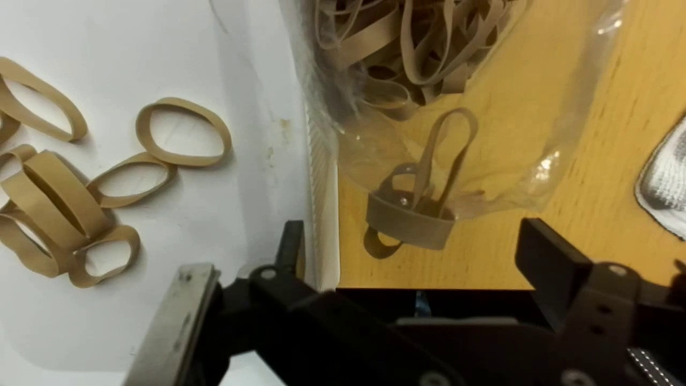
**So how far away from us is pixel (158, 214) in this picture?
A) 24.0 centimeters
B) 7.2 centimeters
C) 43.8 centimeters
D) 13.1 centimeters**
A) 24.0 centimeters

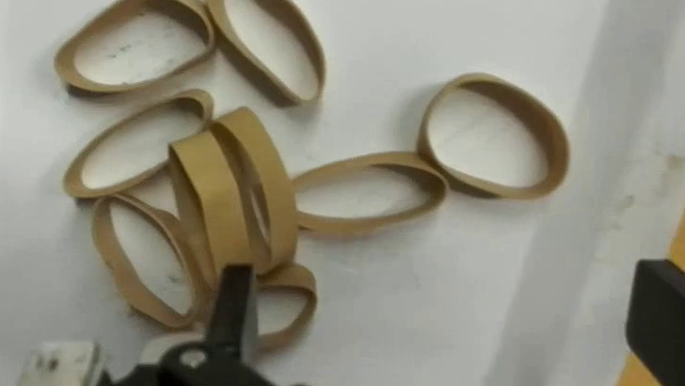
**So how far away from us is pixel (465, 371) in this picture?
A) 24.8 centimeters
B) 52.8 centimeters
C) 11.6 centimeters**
A) 24.8 centimeters

